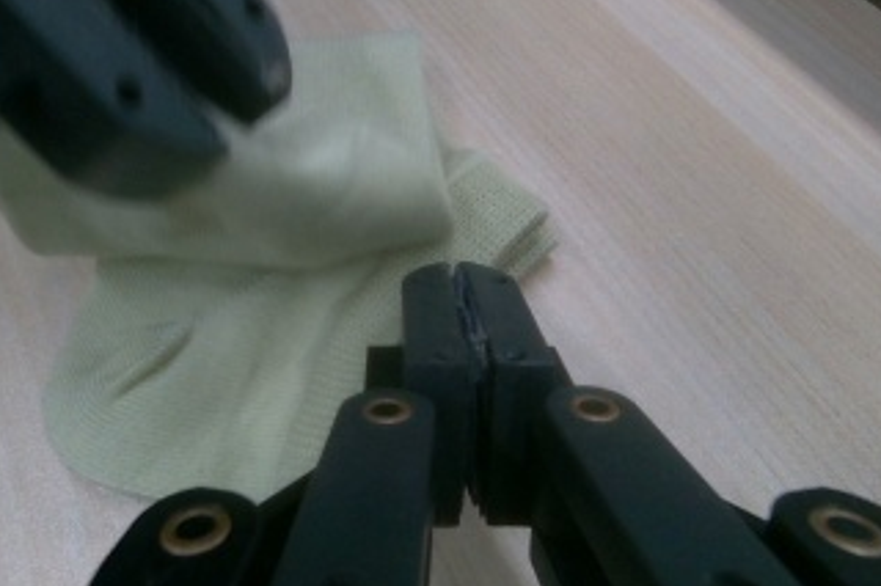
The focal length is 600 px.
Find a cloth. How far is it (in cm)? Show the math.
Position in the image: (243, 298)
Endpoints: (78, 313), (544, 215)
Apparent size = √((544 − 78)² + (313 − 215)²) = 476 px
Actual size ≈ 9.9 cm
Distance from the camera = focal length × actual size ÷ apparent size = 600 × 9.9 ÷ 476 = 12.5 cm
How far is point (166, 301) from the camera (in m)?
0.119
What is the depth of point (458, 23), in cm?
16.2
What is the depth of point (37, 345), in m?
0.126
